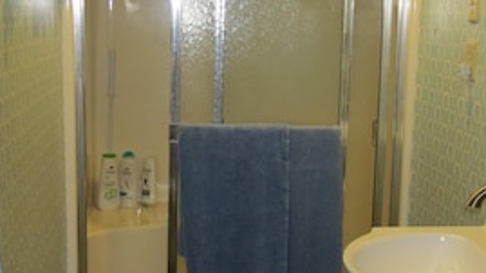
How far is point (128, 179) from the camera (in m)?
3.492
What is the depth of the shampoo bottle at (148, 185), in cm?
351.6
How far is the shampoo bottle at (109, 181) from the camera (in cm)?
344.5
